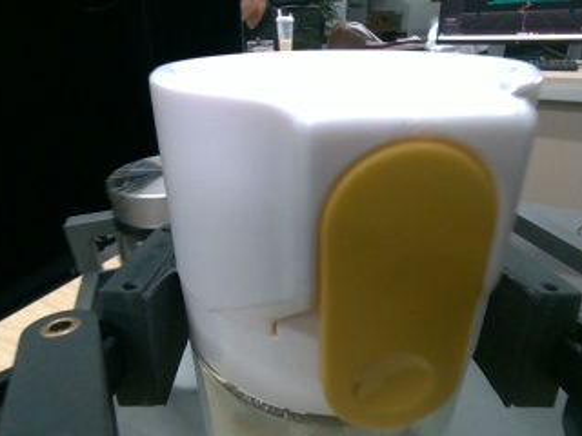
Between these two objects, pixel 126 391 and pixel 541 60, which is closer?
pixel 126 391

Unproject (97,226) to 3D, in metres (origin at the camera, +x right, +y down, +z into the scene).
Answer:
(-0.127, 0.005, 0.256)

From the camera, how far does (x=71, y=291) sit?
483 millimetres

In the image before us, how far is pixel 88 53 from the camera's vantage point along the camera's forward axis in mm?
1170

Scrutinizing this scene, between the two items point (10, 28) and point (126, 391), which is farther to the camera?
point (10, 28)

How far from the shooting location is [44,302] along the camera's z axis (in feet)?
1.520

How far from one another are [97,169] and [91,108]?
18.9cm

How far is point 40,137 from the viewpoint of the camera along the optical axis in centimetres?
107.6

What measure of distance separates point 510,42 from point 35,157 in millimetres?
1843

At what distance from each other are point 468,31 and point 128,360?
205.7 cm

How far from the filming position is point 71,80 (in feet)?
3.752

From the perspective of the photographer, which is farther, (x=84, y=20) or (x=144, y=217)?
(x=84, y=20)

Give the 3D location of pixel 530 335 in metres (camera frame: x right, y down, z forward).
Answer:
(0.042, 0.021, 0.070)

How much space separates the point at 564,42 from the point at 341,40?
935 millimetres

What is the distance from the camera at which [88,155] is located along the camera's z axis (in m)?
1.198

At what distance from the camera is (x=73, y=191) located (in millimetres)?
1173

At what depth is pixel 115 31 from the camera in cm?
122.6

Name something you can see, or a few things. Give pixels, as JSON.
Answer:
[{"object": "white cap", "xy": [264, 182]}]
